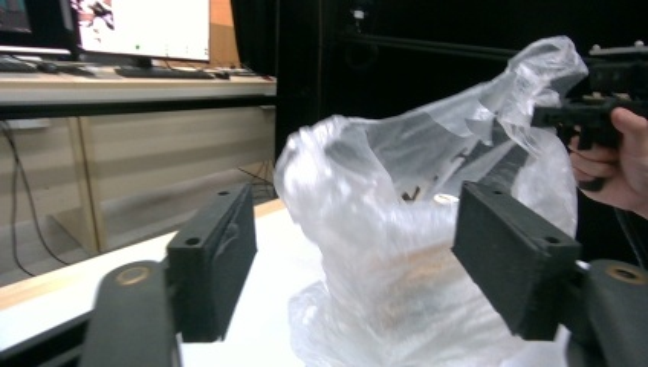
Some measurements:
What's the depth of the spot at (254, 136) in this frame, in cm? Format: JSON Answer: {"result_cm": 203.1}
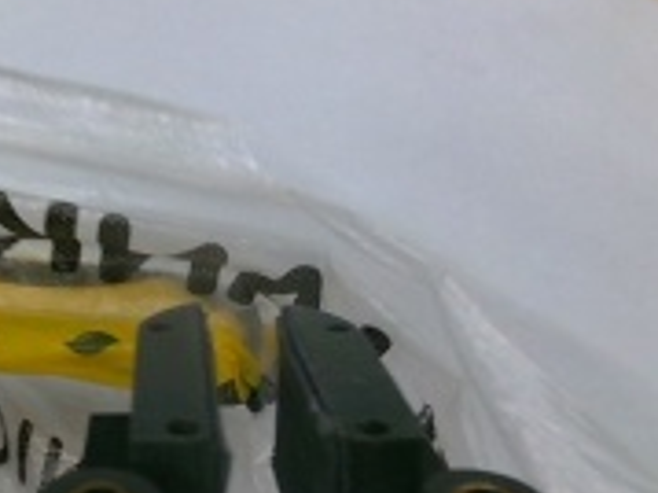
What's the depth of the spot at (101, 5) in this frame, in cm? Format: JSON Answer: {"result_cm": 27.6}
